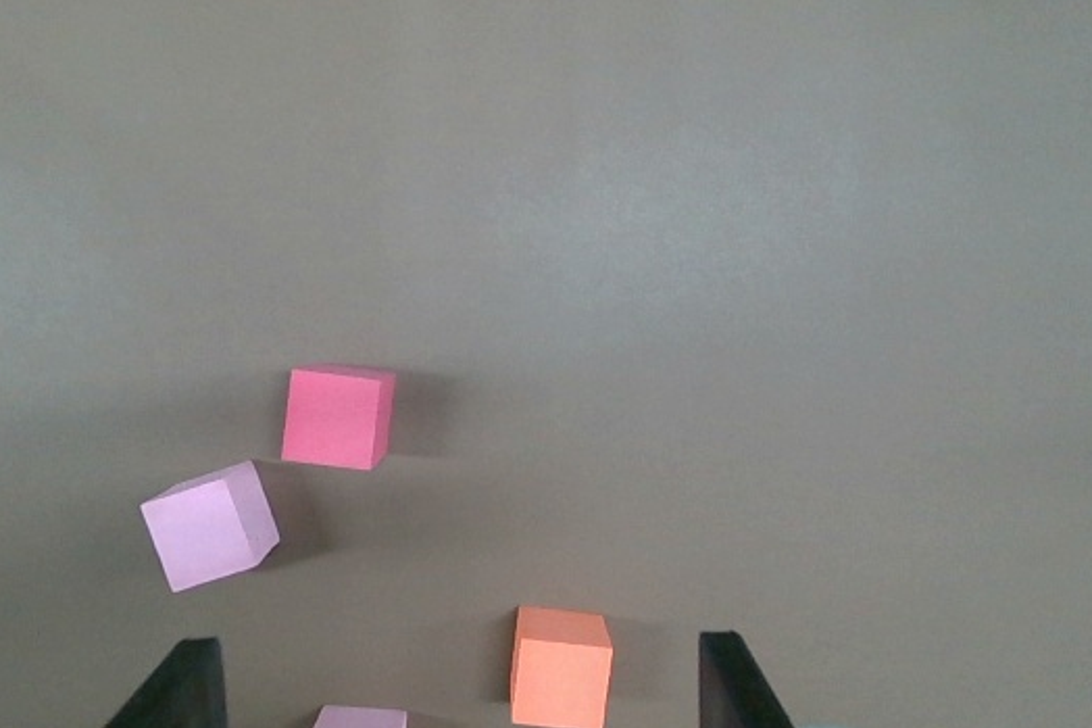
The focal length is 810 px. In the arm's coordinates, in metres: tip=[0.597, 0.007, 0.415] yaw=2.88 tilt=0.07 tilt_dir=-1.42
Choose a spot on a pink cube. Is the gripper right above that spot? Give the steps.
Pink cube: at (213, 526)
Going straight down, the gripper lands at: (512, 402)
Gap right in the picture ~ -0.195 m
Gap up in the picture ~ -0.073 m
Picture right, in the arm's axes = (cos(yaw), sin(yaw)) = (cos(2.88), sin(2.88)) = (-0.966, 0.259)
Picture up, in the arm's axes = (-sin(yaw), cos(yaw)) = (-0.259, -0.966)
Move = gap right * picture right + gap up * picture up = -0.195 * (-0.966, 0.259) + (-0.073) * (-0.259, -0.966) = (0.207, 0.020) m
Goal = tip + move = (0.597, 0.007) + (0.207, 0.020) = (0.804, 0.027) m
Distance to move = sqrt(0.207**2 + 0.020**2) = 0.208 m
Lined up (within 0.02 m)? 0.208 >= 0.02, so no
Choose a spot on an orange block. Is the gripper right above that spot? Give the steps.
Orange block: at (561, 649)
Going straight down, the gripper lands at: (512, 402)
Gap right in the picture ~ 0.032 m
Gap up in the picture ~ -0.160 m
Picture right, in the arm's axes = (cos(yaw), sin(yaw)) = (cos(2.88), sin(2.88)) = (-0.966, 0.259)
Picture up, in the arm's axes = (-sin(yaw), cos(yaw)) = (-0.259, -0.966)
Move = gap right * picture right + gap up * picture up = 0.032 * (-0.966, 0.259) + (-0.160) * (-0.259, -0.966) = (0.011, 0.163) m
Goal = tip + move = (0.597, 0.007) + (0.011, 0.163) = (0.608, 0.170) m
Distance to move = sqrt(0.011**2 + 0.163**2) = 0.163 m
Lined up (within 0.02 m)? 0.163 >= 0.02, so no
